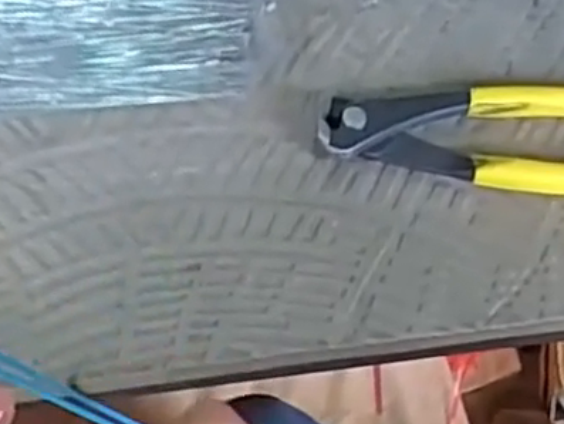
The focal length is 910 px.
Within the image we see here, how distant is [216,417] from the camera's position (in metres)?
0.225

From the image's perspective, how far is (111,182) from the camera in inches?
14.14

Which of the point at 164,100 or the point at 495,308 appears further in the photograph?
the point at 164,100

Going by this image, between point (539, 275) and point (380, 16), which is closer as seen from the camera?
point (539, 275)

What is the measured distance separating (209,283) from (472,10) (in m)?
0.172

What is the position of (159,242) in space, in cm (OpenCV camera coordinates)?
(-4.7, 1.2, 34.8)

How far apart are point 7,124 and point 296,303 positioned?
0.453 ft

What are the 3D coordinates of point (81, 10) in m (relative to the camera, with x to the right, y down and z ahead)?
(-0.086, -0.086, 0.393)

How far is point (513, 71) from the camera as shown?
0.394 metres

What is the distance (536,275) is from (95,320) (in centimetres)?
16.8

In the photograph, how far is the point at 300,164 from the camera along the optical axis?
0.366 m

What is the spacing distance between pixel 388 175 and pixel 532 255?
6.4cm

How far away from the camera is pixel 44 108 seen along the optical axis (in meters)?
0.372

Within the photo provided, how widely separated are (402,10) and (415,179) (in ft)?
0.276

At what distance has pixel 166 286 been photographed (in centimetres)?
34.0

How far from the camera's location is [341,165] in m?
0.367

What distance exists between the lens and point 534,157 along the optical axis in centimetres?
36.3

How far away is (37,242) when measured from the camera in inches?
13.59

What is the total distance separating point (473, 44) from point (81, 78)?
0.552ft

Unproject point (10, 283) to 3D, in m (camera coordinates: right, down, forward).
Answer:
(-0.102, 0.027, 0.338)

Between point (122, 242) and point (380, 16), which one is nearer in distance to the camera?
point (122, 242)
